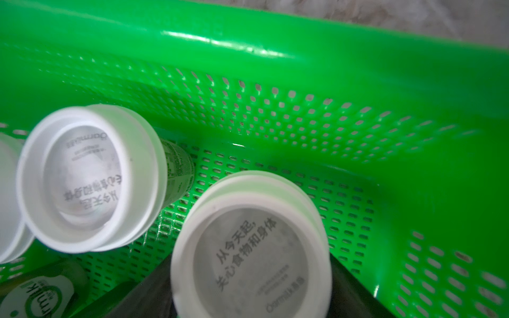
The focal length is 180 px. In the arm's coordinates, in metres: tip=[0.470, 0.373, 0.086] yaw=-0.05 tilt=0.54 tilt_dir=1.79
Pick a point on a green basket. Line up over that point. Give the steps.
Green basket: pixel (372, 114)
Spot straight below the gripper: (251, 259)
Gap right in the picture ≈ 0.052 m
Gap up in the picture ≈ 0.067 m
Picture right, in the arm's axes = (cos(yaw), sin(yaw)) = (cos(-0.05), sin(-0.05)) = (0.999, -0.050)
Picture up, in the arm's axes = (-sin(yaw), cos(yaw)) = (0.050, 0.999)
Move = gap right × picture right + gap up × picture up = 0.052 × (0.999, -0.050) + 0.067 × (0.050, 0.999) = (0.055, 0.064) m
Goal = tip + move = (0.470, 0.373) + (0.055, 0.064) = (0.525, 0.437) m
Length of the move = √(0.055² + 0.064²) = 0.084 m
Lined up before the move (within 0.02 m)? 0.084 ≥ 0.02, so no
